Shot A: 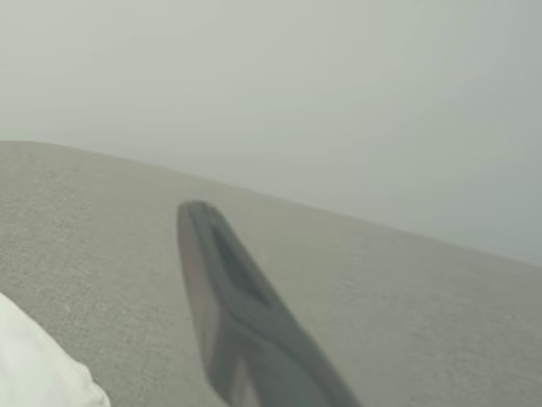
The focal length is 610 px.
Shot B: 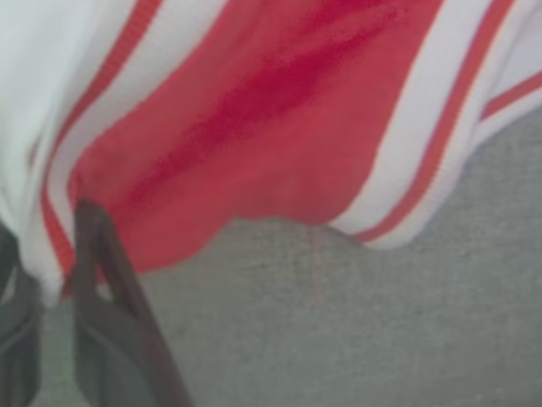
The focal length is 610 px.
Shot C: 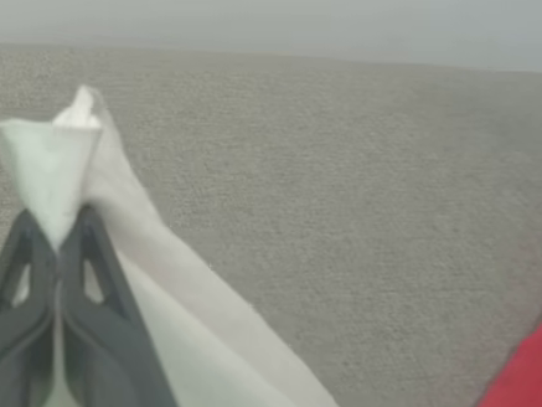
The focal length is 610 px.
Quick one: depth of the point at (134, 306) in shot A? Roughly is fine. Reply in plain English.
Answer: Seen from the camera, the point at (134, 306) in shot A lies at a depth of 352 mm.
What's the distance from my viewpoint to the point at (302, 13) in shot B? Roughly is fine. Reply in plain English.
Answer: The estimated depth of the point at (302, 13) in shot B from the camera is 119 mm.
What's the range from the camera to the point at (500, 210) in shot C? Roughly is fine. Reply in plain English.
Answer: Seen from the camera, the point at (500, 210) in shot C lies at a depth of 385 mm.
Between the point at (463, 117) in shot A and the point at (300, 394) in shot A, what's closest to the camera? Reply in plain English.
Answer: Checking the point at (463, 117) in shot A against the point at (300, 394) in shot A, the one with less depth is the point at (300, 394) in shot A.
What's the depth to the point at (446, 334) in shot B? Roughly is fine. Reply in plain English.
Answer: The point at (446, 334) in shot B is at a depth of 159 mm.
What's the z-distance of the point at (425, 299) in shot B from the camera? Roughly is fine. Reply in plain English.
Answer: The camera sees the point at (425, 299) in shot B at a depth of 153 mm.
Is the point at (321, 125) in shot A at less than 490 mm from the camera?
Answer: no
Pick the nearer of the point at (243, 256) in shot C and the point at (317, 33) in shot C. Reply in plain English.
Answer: Of the point at (243, 256) in shot C and the point at (317, 33) in shot C, the one in front from the camera's view is the point at (243, 256) in shot C.
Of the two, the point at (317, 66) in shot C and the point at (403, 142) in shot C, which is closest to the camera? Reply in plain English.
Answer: Comparing how far the point at (317, 66) in shot C and the point at (403, 142) in shot C are from the camera, the nearer is the point at (403, 142) in shot C.
